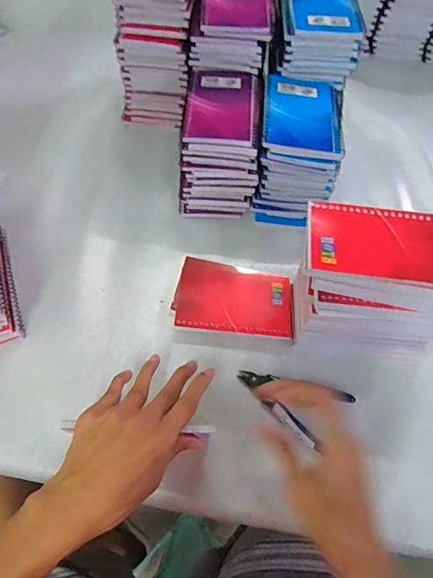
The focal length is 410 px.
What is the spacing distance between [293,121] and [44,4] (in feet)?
3.275

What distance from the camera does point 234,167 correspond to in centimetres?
50.9

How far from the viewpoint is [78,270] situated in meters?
0.512

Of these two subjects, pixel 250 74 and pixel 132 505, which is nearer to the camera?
pixel 132 505

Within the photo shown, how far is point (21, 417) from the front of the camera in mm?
415

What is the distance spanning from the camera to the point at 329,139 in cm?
48.7

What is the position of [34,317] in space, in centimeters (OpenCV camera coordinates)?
(-21.3, 3.3, 46.7)

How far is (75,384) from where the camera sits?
1.422 feet

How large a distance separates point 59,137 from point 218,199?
0.274 meters

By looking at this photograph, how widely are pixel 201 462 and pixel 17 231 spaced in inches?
14.72

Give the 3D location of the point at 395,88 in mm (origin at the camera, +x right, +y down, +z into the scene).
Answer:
(348, -392, 832)

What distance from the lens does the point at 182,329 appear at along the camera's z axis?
45.8cm

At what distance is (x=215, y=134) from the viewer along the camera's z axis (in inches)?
19.24

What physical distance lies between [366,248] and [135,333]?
0.853 ft

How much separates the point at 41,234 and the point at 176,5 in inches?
13.01

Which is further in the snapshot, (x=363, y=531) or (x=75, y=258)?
(x=75, y=258)

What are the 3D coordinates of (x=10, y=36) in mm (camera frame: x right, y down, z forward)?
(-387, -474, 756)

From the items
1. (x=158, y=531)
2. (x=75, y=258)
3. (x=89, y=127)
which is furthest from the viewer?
(x=158, y=531)

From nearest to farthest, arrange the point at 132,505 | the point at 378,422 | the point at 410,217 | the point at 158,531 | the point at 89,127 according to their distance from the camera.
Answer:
the point at 132,505 < the point at 410,217 < the point at 378,422 < the point at 89,127 < the point at 158,531

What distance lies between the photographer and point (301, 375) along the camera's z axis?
18.36 inches

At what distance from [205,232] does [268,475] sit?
0.302 m

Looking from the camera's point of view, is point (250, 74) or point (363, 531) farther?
point (250, 74)

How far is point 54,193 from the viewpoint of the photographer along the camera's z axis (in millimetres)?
576
